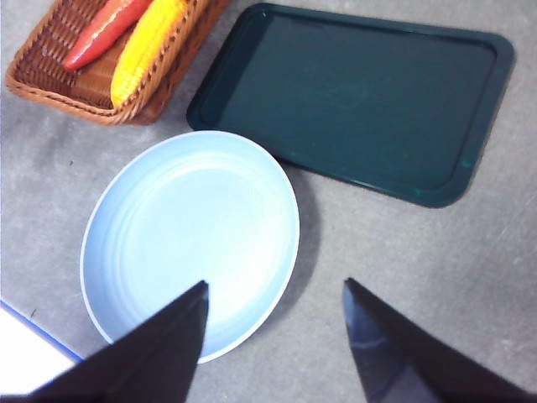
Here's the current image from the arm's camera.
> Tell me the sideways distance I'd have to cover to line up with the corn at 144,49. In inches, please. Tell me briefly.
Around 4.8 inches left.
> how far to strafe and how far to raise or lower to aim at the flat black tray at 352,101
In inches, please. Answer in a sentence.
Adjust 2.7 inches right and 1.3 inches up.
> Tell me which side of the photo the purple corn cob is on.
The corn is yellow rather than purple, and it's on the left side, near the top.
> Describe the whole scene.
A gray, mottled surface is seen from above, with a round pale blue plate to the left and a dark rectangular tray at the upper right. A brown wicker basket in the top left corner holds a yellow corn cob and a long red item. Two black gripper fingers reach in from the bottom edge, and part of a white object with a blue edge shows in the lower left corner.
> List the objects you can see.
A wicker basket, a yellow corn cob, a red chili- or carrot-shaped item, a dark rectangular tray, a pale blue plate, and part of a white object with a blue edge.
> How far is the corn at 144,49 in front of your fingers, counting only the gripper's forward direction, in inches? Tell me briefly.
10.8 inches.
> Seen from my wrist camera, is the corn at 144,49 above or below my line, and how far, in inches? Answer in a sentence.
Moving 2.9 inches up aligns it.
